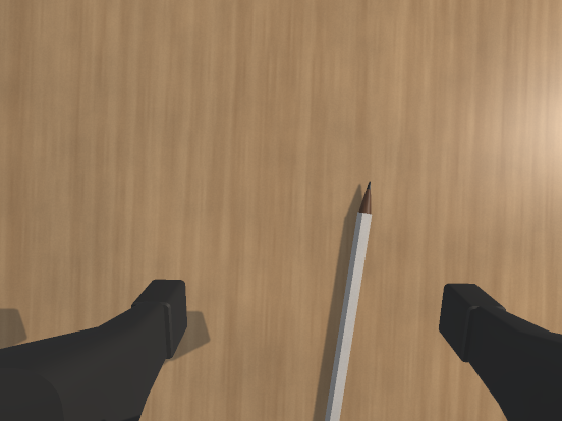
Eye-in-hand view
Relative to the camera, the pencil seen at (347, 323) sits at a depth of 17.9cm.
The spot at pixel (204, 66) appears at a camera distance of 18.5cm.
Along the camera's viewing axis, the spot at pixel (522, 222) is 18.7cm out.
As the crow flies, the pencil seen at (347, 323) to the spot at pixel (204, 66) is 15.2cm.
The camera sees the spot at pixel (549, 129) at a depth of 18.7cm.
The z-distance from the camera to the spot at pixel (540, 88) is 18.7cm.
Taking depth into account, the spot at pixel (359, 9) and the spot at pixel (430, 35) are 4.0cm apart.
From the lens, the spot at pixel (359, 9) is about 18.6cm away.
